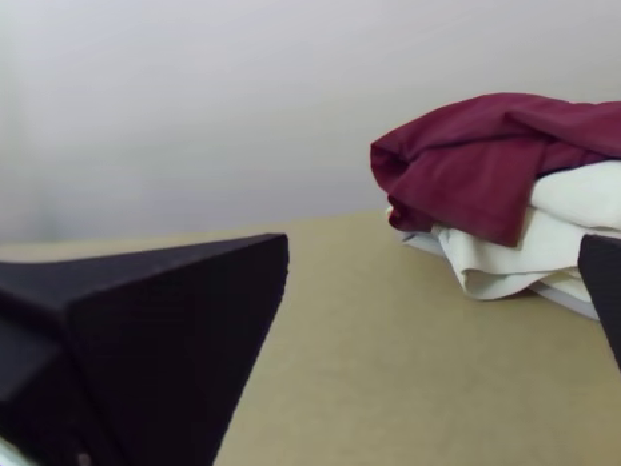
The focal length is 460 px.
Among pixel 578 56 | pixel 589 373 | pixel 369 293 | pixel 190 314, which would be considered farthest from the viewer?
pixel 578 56

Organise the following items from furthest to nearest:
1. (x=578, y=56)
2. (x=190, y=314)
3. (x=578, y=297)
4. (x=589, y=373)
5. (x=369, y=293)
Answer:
(x=578, y=56), (x=369, y=293), (x=578, y=297), (x=589, y=373), (x=190, y=314)

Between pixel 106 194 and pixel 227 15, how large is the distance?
15.85 inches

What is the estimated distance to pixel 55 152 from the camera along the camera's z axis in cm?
79.6

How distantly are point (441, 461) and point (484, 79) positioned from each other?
1.647 feet

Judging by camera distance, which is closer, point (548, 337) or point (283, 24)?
point (548, 337)

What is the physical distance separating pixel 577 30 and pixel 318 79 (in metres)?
0.369

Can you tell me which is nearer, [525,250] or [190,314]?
[190,314]

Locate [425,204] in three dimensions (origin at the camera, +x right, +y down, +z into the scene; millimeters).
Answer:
(86, -21, 338)

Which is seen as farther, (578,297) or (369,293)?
(369,293)

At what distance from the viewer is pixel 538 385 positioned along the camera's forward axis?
0.238 m

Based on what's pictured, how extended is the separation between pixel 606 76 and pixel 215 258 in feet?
2.084

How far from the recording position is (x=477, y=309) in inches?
12.95

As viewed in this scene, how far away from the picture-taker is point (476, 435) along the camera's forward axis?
224 millimetres

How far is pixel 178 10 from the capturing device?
62.1 centimetres

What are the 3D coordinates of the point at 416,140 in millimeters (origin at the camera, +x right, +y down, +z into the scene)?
(91, -79, 383)

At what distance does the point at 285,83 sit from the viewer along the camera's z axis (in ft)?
2.057

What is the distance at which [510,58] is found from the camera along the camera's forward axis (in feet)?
1.754

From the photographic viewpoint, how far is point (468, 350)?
11.46 inches

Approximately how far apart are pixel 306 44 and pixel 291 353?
42.8cm

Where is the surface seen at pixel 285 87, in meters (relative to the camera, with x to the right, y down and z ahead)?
(-0.041, -0.202, 0.629)

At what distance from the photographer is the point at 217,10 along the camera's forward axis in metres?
0.607

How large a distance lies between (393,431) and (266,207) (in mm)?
502
